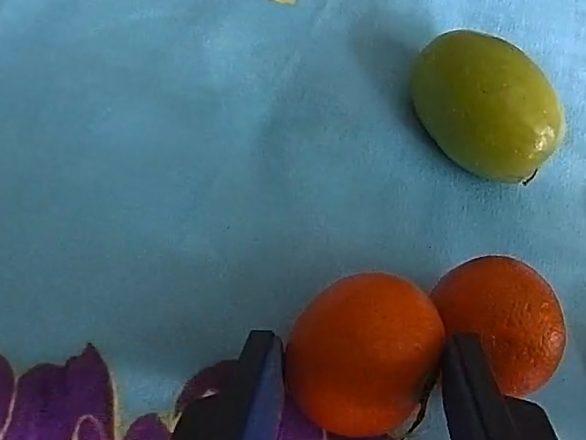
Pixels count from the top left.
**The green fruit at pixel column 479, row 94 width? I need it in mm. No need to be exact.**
47 mm

